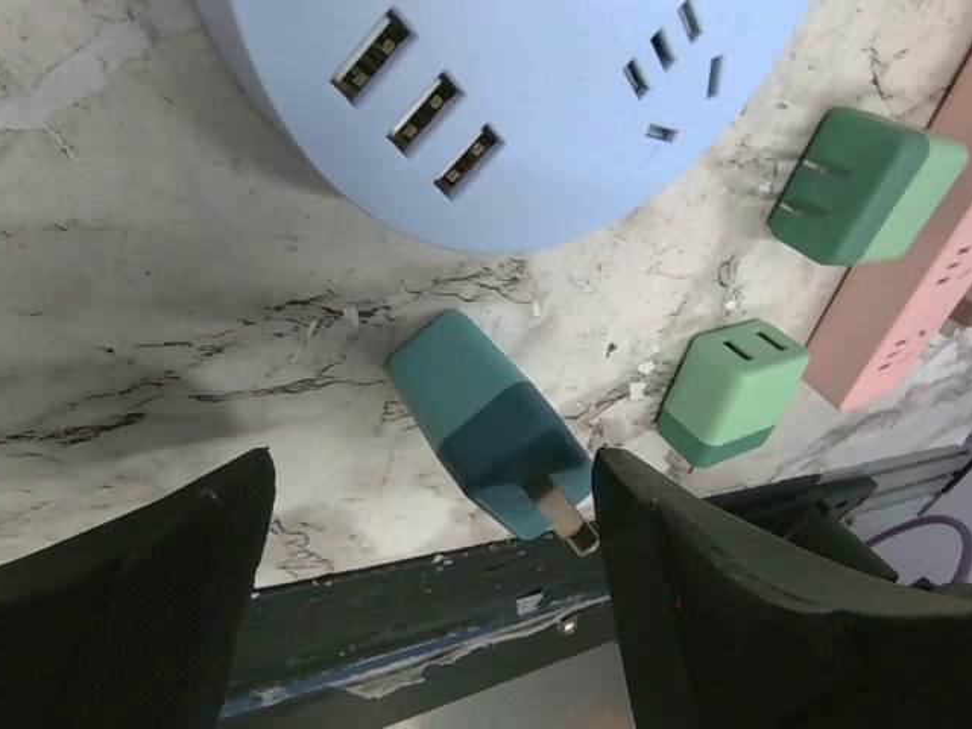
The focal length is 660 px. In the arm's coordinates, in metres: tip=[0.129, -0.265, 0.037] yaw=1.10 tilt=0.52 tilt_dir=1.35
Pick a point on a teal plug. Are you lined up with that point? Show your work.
Teal plug: at (488, 427)
Where the gripper would land: (429, 454)
Error right in the picture ≈ 0.012 m
Error up in the picture ≈ 0.010 m
Picture right, in the arm's axes = (cos(yaw), sin(yaw)) = (cos(1.10), sin(1.10)) = (0.454, 0.891)
Picture up, in the arm's axes = (-sin(yaw), cos(yaw)) = (-0.891, 0.454)
Move = error right × picture right + error up × picture up = 0.012 × (0.454, 0.891) + 0.010 × (-0.891, 0.454) = (-0.003, 0.015) m
Target = tip + move = (0.129, -0.265) + (-0.003, 0.015) = (0.126, -0.250) m
Length of the move = √((-0.003)² + 0.015²) = 0.015 m
Lined up (within 0.02 m)? 0.015 < 0.02, so yes
